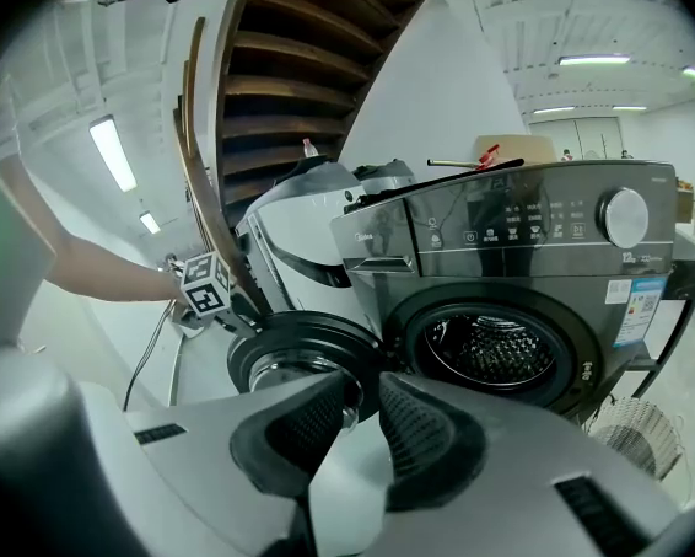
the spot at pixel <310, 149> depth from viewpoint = 89.5 centimetres
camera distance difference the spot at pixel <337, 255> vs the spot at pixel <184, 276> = 47.6 centimetres
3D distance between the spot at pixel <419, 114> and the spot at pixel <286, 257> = 160.8 centimetres
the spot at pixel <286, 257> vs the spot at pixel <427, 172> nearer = the spot at pixel <286, 257>
